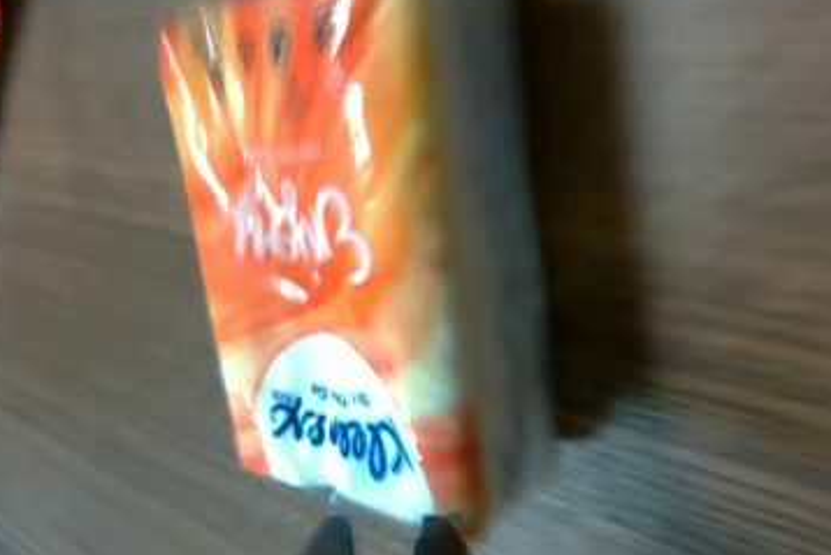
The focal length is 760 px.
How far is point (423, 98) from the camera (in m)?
0.086
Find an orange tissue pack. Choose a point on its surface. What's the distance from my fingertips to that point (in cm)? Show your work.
Where the fingertips would meet: pixel (383, 551), depth ≈ 9.5 cm
Orange tissue pack: pixel (337, 70), depth ≈ 8.8 cm
Forward = object depth - fingertip depth = 8.8 - 9.5 = -0.7 cm
Right of the fingertips ≈ -0.5 cm
Down from the fingertips ≈ -5.9 cm
Distance = √(forward² + right² + down²) = √((-0.7)² + (-0.5)² + (-5.9)²) = 6.0 cm
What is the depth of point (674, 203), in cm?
9.5
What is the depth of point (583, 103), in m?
0.099
